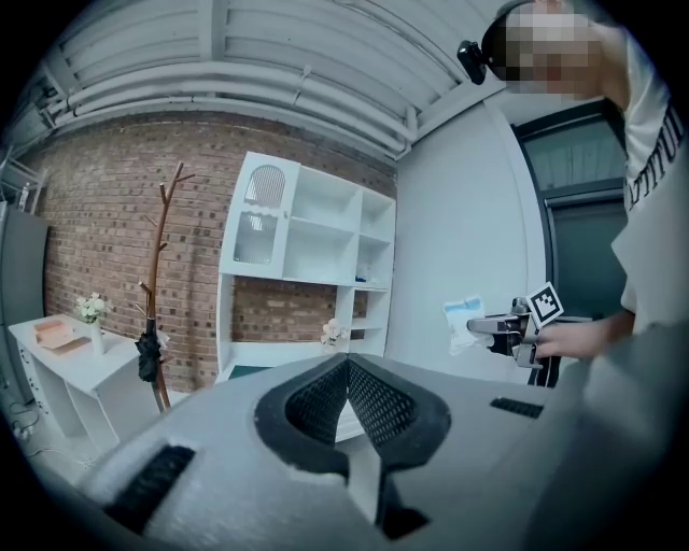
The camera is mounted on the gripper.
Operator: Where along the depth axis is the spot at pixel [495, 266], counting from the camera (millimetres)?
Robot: 762 millimetres
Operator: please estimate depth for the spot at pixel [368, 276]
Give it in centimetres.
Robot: 111.1 centimetres
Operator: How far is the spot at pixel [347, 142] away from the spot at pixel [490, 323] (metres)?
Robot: 1.744 metres
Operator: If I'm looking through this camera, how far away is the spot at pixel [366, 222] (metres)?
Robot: 1.292 metres
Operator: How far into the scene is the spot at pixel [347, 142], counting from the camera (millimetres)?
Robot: 1304 millimetres
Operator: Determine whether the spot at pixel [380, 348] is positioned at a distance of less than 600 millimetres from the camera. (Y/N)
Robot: N
